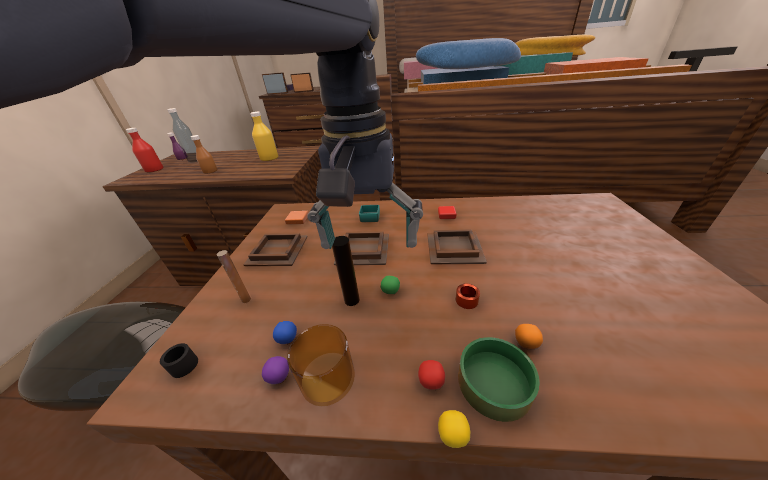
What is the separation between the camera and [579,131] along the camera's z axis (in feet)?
5.10

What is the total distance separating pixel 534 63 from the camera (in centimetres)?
205.2

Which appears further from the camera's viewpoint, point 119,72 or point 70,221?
point 119,72

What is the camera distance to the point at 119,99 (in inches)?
70.52

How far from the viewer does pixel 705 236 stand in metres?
1.80

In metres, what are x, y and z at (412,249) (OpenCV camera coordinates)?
(0.062, 0.021, 0.594)

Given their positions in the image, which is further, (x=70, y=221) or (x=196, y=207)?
(x=70, y=221)

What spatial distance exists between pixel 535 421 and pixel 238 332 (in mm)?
437

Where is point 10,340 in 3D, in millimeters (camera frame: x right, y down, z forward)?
(-1769, 476, 1285)

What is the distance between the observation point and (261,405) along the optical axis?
1.141 feet

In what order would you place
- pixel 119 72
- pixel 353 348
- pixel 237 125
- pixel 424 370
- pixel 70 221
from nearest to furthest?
pixel 424 370
pixel 353 348
pixel 70 221
pixel 119 72
pixel 237 125

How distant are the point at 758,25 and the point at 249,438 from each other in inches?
187.66

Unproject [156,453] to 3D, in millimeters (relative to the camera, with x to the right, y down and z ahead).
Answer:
(-844, 792, 1007)

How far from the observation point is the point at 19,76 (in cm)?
5.0

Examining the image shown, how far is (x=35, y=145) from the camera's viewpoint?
1.38 meters

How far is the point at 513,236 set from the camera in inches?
23.87

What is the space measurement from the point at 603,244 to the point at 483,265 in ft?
0.86

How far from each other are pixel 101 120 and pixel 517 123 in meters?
2.52

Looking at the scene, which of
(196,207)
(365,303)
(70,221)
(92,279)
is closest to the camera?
(365,303)

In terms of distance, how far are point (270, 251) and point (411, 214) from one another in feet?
1.40

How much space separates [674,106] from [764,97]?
0.43 meters

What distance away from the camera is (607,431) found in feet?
0.98

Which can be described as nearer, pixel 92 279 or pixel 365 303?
pixel 365 303
